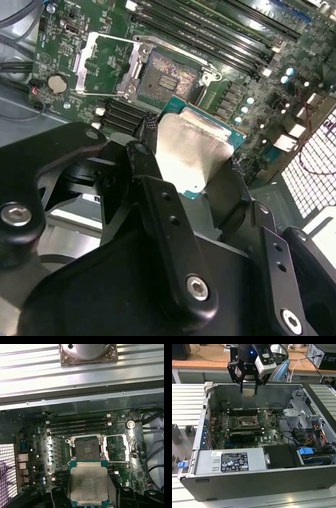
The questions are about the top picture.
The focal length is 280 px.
> I need to know which is nearer the camera, the cpu cover at pixel 104,61 or the point at 295,318.
the point at 295,318
> At what distance from the camera does the point at 56,44 appear?
~28.9 cm
> closer one? the point at 119,119 / the point at 55,176
the point at 55,176
